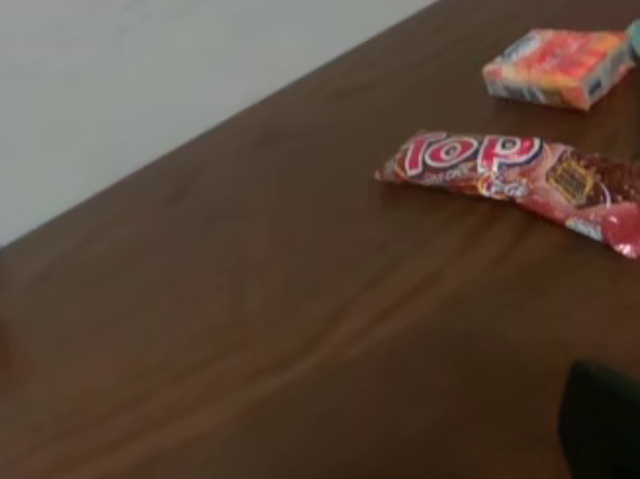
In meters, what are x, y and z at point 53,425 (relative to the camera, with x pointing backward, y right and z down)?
(-0.364, -0.158, 0.111)

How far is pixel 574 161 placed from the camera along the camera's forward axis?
341mm

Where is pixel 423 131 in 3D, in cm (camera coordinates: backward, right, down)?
(-45.2, 7.0, -7.5)

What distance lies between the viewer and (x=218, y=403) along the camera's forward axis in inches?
13.06

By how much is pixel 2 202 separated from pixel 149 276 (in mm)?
214

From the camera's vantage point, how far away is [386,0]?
0.591 meters

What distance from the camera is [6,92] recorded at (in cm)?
50.7

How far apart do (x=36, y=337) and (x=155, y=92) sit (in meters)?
0.239

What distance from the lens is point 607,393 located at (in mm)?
92

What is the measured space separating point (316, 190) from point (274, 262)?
7.2 cm

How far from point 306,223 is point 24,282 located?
0.257 m

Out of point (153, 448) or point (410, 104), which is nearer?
point (153, 448)

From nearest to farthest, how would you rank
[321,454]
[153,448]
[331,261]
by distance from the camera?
[321,454] < [153,448] < [331,261]

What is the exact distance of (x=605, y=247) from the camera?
319mm

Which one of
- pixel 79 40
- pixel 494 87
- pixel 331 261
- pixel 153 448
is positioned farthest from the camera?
pixel 79 40

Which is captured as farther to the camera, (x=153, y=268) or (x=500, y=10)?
(x=500, y=10)

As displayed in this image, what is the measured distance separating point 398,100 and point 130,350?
0.274 meters

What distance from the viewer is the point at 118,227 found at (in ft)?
1.693

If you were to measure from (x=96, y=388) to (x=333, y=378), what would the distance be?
0.154 meters

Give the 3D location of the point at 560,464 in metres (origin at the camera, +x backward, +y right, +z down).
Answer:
(-0.250, 0.085, 0.081)

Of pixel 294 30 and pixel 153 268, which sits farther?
pixel 294 30

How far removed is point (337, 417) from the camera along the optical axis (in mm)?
300

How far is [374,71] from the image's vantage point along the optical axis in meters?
0.553
